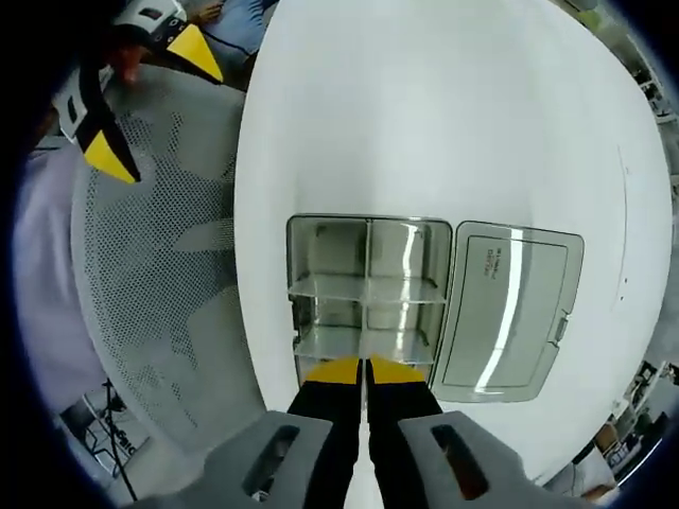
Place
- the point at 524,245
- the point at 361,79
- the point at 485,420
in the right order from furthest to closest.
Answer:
the point at 485,420
the point at 361,79
the point at 524,245

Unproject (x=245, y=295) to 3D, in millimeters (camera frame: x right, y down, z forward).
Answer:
(-117, 39, 214)

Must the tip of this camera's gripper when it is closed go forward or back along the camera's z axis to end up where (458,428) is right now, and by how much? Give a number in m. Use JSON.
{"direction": "back", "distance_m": 0.082}

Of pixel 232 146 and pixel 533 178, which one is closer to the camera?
pixel 533 178

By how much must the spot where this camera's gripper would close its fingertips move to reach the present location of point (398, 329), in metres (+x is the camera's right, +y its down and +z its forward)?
(0.029, 0.013, 0.078)

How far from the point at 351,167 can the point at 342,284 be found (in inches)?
3.99

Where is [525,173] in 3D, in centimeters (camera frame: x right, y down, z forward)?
(17.5, -8.8, 17.0)

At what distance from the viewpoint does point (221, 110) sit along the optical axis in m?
0.167

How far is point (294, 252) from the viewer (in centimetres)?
16.1

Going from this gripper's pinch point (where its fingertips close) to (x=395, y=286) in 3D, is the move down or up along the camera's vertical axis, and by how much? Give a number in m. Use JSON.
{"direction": "up", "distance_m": 0.032}

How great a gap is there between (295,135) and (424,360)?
0.226 metres

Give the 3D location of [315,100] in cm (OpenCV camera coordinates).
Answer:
(-3.9, -15.3, 17.4)

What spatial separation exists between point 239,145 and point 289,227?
0.417ft

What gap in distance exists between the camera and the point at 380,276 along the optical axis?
0.198 m

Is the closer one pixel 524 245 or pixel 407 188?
pixel 524 245

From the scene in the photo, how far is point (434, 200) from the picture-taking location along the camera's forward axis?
18.4 centimetres

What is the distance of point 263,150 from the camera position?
0.186 meters

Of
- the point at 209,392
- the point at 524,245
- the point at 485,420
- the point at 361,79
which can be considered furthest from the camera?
the point at 485,420

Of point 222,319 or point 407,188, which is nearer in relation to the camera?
point 407,188

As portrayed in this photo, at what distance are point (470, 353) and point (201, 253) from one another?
0.943ft

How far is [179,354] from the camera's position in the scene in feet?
0.584

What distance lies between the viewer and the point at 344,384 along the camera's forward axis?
78 millimetres

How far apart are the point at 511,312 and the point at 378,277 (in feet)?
0.399

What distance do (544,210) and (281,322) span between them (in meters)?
0.308

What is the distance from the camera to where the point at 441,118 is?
0.169 meters

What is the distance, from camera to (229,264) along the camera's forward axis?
0.241m

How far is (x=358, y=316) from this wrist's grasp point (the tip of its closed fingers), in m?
0.080
